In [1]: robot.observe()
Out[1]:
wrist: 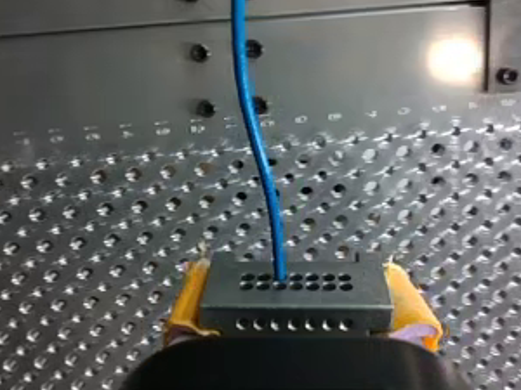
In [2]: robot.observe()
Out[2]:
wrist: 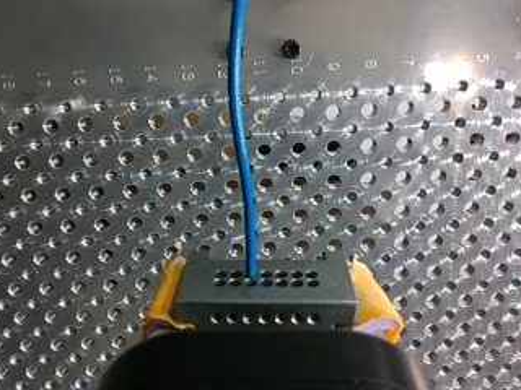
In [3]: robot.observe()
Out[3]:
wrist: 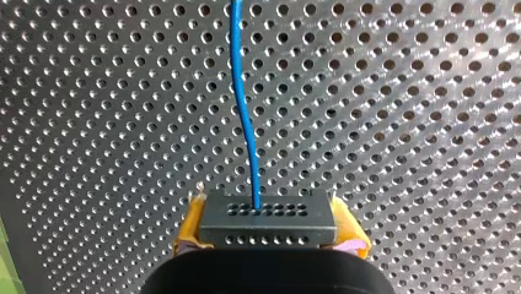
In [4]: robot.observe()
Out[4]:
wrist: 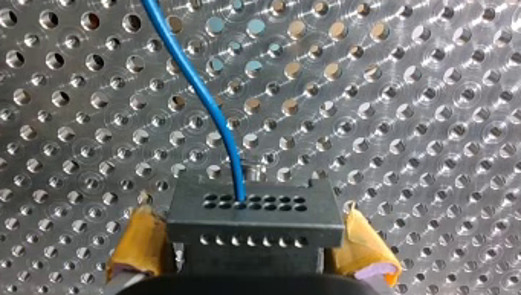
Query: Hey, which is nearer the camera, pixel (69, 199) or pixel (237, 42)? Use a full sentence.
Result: Of pixel (69, 199) and pixel (237, 42), the camera is closer to pixel (237, 42).
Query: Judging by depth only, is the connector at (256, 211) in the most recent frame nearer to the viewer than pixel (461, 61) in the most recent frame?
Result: yes
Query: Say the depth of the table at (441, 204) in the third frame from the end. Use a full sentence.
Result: The distance from the camera to the table at (441, 204) in the third frame from the end is 11.4 in.
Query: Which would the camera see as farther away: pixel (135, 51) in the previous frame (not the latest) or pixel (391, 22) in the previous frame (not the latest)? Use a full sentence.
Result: Between pixel (135, 51) in the previous frame (not the latest) and pixel (391, 22) in the previous frame (not the latest), the object deeper in the scene is pixel (135, 51) in the previous frame (not the latest).
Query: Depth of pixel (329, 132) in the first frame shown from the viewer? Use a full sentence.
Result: In camera coordinates, pixel (329, 132) in the first frame shown has a depth of 12.0 in.
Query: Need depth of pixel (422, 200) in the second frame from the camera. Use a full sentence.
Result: The camera is separated from pixel (422, 200) in the second frame by 11.4 in.
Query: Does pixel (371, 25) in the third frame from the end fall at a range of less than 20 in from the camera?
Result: yes
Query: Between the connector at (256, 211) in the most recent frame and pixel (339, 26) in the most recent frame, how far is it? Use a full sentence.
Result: Between pixel (339, 26) in the most recent frame and the connector at (256, 211) in the most recent frame, the distance is 5.7 in.
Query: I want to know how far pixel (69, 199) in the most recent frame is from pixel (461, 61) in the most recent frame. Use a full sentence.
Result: Pixel (461, 61) in the most recent frame lies at a distance from pixel (69, 199) in the most recent frame of about 8.9 in.
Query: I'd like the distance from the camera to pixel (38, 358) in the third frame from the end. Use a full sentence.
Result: The z-distance from the camera to pixel (38, 358) in the third frame from the end is 12.6 in.
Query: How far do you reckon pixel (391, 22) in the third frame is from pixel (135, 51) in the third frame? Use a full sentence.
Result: The direct distance between pixel (391, 22) in the third frame and pixel (135, 51) in the third frame works out to 7.9 in.
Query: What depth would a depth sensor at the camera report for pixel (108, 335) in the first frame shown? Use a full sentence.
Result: The camera sees pixel (108, 335) in the first frame shown at a depth of 13.4 in.
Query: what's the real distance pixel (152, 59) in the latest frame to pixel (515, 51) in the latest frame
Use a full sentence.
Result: The distance of pixel (152, 59) in the latest frame from pixel (515, 51) in the latest frame is about 7.1 in.
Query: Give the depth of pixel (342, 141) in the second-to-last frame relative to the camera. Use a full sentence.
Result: The estimated depth of pixel (342, 141) in the second-to-last frame from the camera is 12.3 in.
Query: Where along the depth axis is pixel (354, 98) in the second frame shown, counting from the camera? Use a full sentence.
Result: In camera coordinates, pixel (354, 98) in the second frame shown has a depth of 10.8 in.
